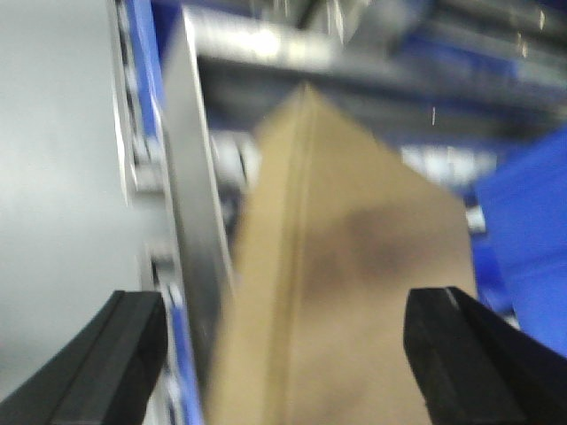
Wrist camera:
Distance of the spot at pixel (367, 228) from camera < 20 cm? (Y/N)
N
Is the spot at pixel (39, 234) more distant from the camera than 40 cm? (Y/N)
Y
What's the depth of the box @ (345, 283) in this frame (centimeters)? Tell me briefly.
Measured from the camera, the box @ (345, 283) is 22.7 cm away.
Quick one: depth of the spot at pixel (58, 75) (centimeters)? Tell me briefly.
The spot at pixel (58, 75) sits 113.1 cm from the camera.
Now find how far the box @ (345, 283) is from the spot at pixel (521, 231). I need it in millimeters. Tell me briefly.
The distance separating the spot at pixel (521, 231) and the box @ (345, 283) is roughly 234 mm.
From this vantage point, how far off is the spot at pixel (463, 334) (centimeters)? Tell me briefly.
The spot at pixel (463, 334) appears at a camera distance of 9.8 cm.
